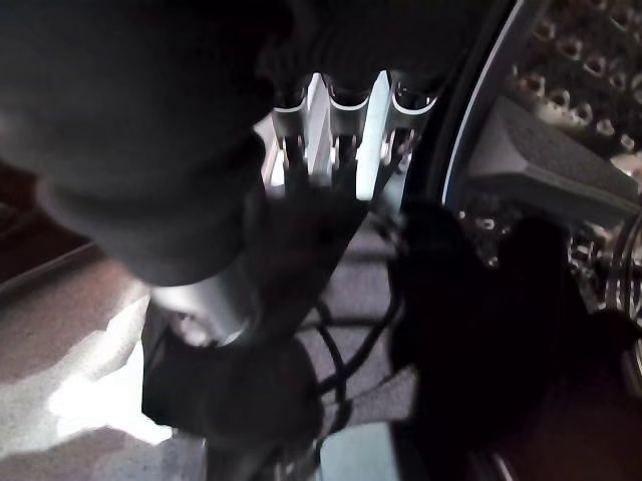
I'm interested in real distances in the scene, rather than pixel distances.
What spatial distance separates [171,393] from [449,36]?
129mm

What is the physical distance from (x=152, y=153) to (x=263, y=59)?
0.030 metres

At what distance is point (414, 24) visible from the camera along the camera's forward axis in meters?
0.064

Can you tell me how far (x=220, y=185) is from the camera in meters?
0.063

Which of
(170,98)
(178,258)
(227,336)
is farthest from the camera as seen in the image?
(227,336)

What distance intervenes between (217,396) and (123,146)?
0.285 feet

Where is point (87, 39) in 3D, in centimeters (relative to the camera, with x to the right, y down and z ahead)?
(-2.6, -2.6, 3.8)

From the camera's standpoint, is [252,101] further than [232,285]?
No

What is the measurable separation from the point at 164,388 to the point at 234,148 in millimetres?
91

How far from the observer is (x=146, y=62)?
4.2 cm

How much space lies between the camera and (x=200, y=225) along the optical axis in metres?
0.066

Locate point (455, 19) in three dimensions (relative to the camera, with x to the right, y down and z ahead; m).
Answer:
(0.030, -0.048, 0.064)

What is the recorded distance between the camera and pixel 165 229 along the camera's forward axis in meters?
0.063

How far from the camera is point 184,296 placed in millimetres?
81

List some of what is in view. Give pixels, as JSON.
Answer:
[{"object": "perforated drum wall", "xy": [581, 111]}]

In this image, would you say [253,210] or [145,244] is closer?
[145,244]

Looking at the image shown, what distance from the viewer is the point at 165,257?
0.069 meters

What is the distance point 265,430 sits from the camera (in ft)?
0.334
